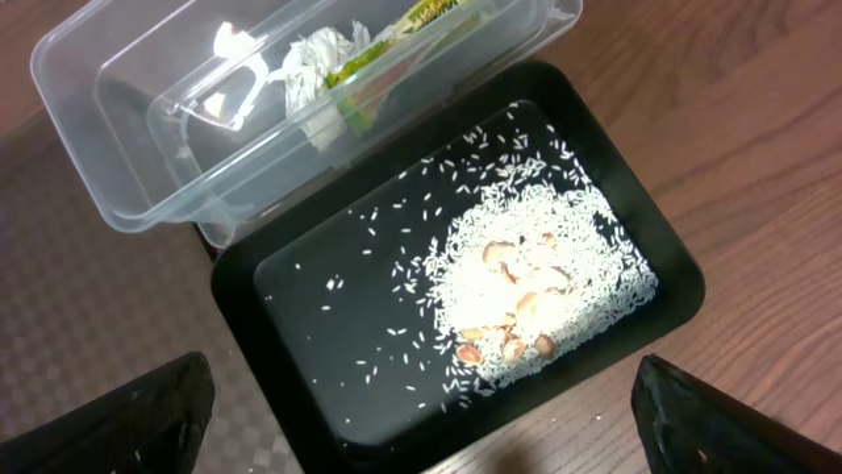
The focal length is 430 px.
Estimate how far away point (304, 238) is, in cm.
32.0
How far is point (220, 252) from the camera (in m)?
0.301
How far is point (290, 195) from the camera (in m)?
0.321
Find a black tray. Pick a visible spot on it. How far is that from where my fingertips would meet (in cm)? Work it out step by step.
Where the fingertips would meet: at (416, 392), depth ≈ 9.5 cm
Black tray: at (303, 342), depth ≈ 31.3 cm
Ahead = object depth - fingertip depth = 31.3 - 9.5 = 21.8 cm
Right of the fingertips ≈ -8.3 cm
Down from the fingertips ≈ 4.4 cm
Distance = √(ahead² + right² + down²) = √(21.8² + (-8.3)² + 4.4²) = 23.7 cm
